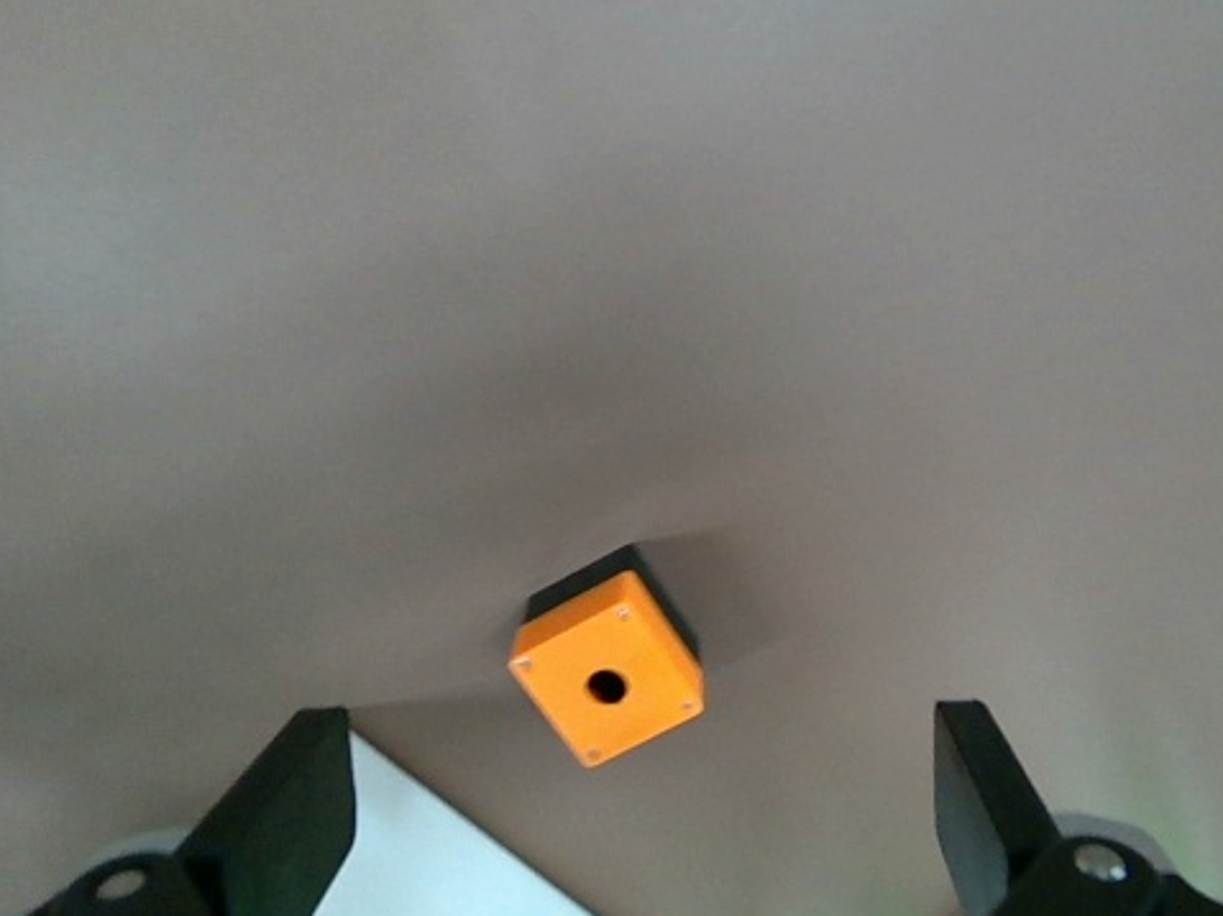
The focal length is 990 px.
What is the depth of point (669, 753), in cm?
59.9
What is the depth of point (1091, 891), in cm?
9.9
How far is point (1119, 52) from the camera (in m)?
0.479
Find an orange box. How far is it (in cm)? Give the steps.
Location: (607, 658)
Endpoints: (568, 597), (650, 741)
Size in pixels = √((650 − 568)² + (741 − 597)²) = 166 px
Actual size ≈ 8.7 cm
Depth = focal length × actual size ÷ size in pixels = 990 × 8.7 ÷ 166 = 51.9 cm
